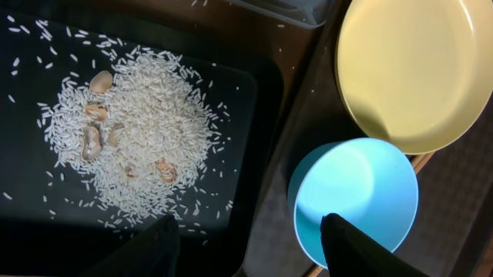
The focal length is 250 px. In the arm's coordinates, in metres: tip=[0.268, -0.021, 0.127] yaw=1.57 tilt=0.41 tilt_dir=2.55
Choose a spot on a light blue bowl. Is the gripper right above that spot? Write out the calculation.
Light blue bowl: pixel (358, 191)
Where the gripper would land: (211, 158)
Gap right in the picture ≈ 0.152 m
Gap up in the picture ≈ -0.040 m
Picture right, in the arm's axes = (cos(yaw), sin(yaw)) = (cos(1.57), sin(1.57)) = (0.001, 1.000)
Picture up, in the arm's axes = (-sin(yaw), cos(yaw)) = (-1.000, 0.001)
Move = gap right × picture right + gap up × picture up = 0.152 × (0.001, 1.000) + (-0.040) × (-1.000, 0.001) = (0.040, 0.152) m
Goal = tip + move = (0.268, -0.021) + (0.040, 0.152) = (0.308, 0.131) m
Length of the move = √(0.040² + 0.152²) = 0.157 m
Lined up (within 0.02 m)? 0.157 ≥ 0.02, so no
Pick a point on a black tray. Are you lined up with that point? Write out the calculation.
Black tray: pixel (239, 138)
Where the gripper would land: (211, 158)
Gap right in the picture ≈ 0.026 m
Gap up in the picture ≈ 0.018 m
Picture right, in the arm's axes = (cos(yaw), sin(yaw)) = (cos(1.57), sin(1.57)) = (0.001, 1.000)
Picture up, in the arm's axes = (-sin(yaw), cos(yaw)) = (-1.000, 0.001)
Move = gap right × picture right + gap up × picture up = 0.026 × (0.001, 1.000) + 0.018 × (-1.000, 0.001) = (-0.018, 0.026) m
Goal = tip + move = (0.268, -0.021) + (-0.018, 0.026) = (0.250, 0.005) m
Length of the move = √((-0.018)² + 0.026²) = 0.032 m
Lined up (within 0.02 m)? 0.032 ≥ 0.02, so no
